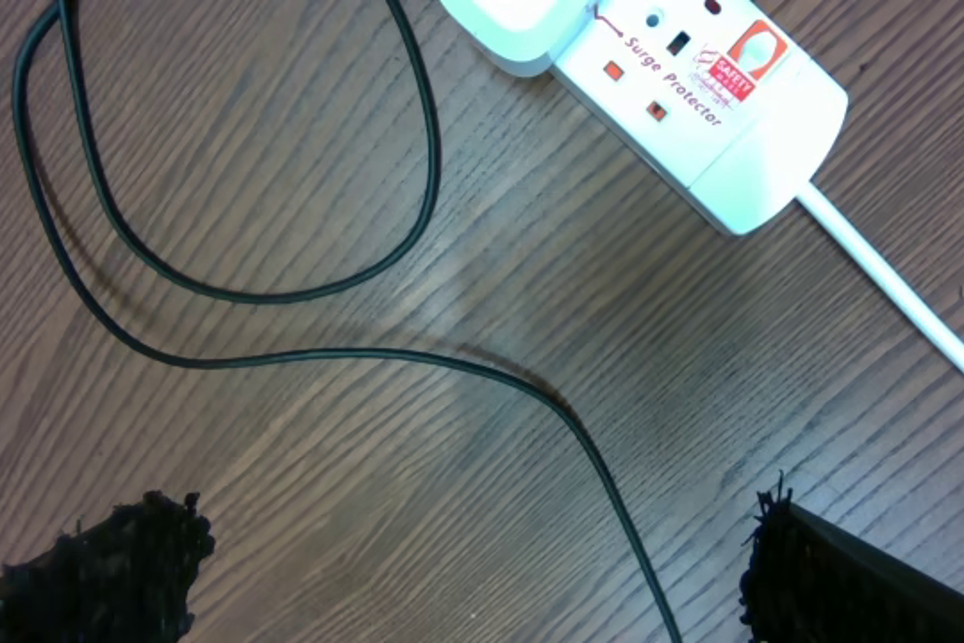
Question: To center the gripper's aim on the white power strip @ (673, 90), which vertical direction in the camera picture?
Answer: Up

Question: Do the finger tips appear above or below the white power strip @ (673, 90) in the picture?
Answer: Below

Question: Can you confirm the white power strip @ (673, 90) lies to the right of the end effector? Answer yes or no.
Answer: Yes

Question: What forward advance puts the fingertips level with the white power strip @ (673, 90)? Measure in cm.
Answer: 16.1 cm

